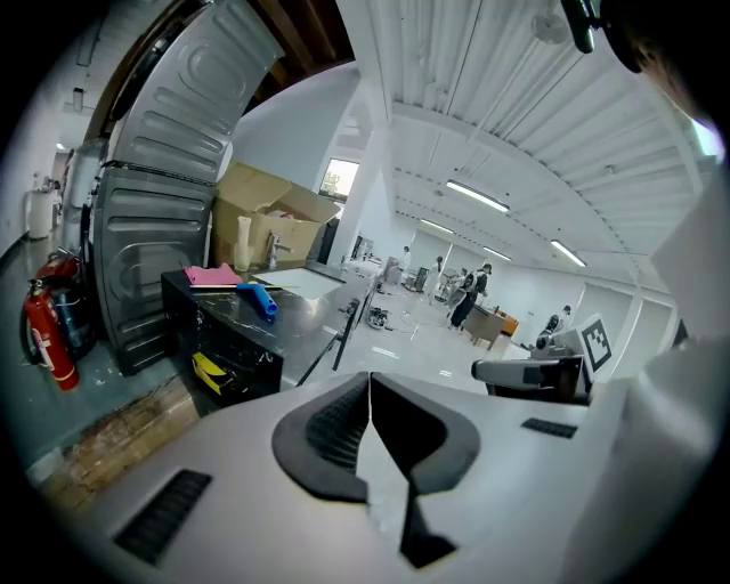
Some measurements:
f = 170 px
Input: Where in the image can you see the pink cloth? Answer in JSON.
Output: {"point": [210, 276]}
